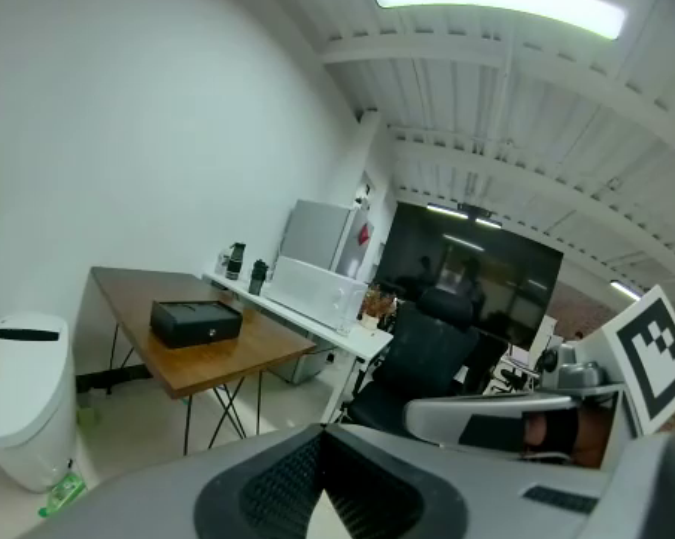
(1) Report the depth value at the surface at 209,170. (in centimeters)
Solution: 118.4cm, roughly.
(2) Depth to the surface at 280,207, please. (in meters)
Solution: About 1.799m from the camera.
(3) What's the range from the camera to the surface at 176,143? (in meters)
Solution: The depth is 0.968m.
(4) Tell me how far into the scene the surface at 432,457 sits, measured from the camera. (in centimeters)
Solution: Approximately 5.8cm.
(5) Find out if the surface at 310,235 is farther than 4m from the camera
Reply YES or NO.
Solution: NO
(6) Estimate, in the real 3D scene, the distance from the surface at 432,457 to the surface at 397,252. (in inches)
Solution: Roughly 64.8in.
